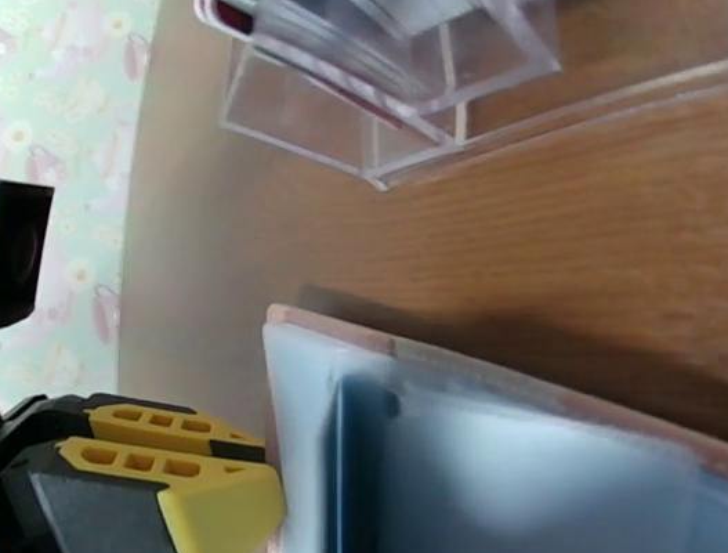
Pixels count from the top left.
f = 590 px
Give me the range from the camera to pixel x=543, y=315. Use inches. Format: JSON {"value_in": 3.6}
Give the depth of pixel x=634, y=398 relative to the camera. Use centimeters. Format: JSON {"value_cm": 7.5}
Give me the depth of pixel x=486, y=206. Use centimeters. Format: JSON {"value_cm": 10.7}
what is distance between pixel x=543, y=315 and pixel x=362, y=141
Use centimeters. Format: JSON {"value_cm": 7.3}
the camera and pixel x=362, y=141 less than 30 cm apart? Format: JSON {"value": true}
